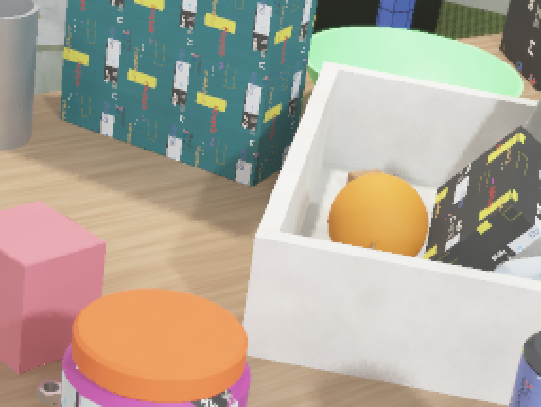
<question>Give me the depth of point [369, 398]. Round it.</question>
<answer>approximately 32 inches</answer>
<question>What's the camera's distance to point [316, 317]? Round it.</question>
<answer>approximately 32 inches</answer>
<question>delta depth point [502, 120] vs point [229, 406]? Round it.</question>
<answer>approximately 16 inches</answer>
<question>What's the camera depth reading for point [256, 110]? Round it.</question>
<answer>approximately 40 inches</answer>
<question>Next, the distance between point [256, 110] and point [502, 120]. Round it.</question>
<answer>approximately 7 inches</answer>
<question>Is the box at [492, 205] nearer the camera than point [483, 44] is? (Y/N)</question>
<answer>Y</answer>
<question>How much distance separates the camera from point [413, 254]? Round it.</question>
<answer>approximately 34 inches</answer>
